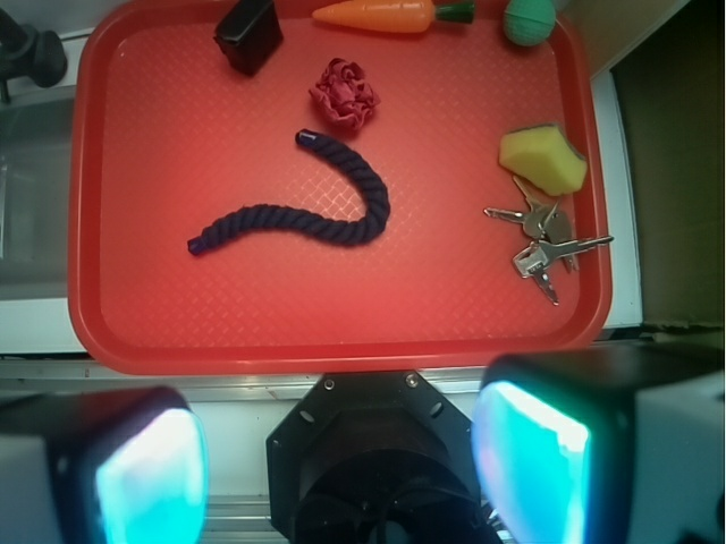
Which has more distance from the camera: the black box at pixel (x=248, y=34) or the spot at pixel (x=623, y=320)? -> the spot at pixel (x=623, y=320)
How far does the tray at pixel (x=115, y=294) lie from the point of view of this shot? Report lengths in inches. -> 10.9 in
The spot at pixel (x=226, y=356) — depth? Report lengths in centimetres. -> 26.9 cm
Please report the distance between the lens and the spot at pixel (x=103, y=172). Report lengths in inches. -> 11.1 in
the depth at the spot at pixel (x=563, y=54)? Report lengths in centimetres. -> 29.2 cm
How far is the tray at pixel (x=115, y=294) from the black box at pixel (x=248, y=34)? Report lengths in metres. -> 0.214 m
